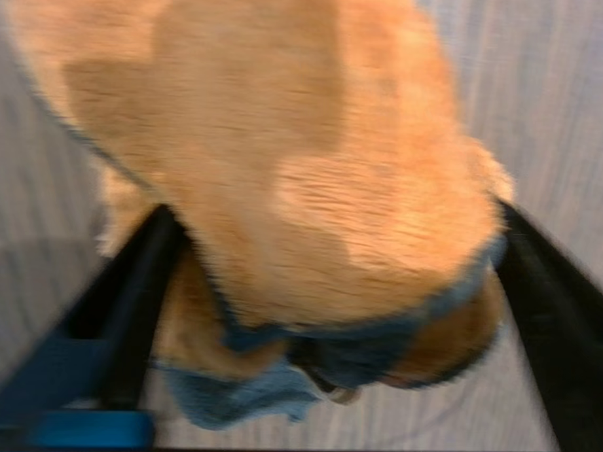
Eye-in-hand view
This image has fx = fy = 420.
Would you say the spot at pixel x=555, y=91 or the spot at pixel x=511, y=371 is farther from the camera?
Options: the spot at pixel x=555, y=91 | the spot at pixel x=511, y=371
the spot at pixel x=511, y=371
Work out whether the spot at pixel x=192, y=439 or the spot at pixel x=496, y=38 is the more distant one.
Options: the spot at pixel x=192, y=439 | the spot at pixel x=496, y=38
the spot at pixel x=192, y=439
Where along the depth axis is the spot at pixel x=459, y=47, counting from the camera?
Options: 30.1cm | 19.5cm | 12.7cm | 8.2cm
12.7cm
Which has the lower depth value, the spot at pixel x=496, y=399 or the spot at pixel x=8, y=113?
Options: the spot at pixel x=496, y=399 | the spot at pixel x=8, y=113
the spot at pixel x=8, y=113
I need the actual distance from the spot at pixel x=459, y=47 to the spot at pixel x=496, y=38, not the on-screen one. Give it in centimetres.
1.3cm
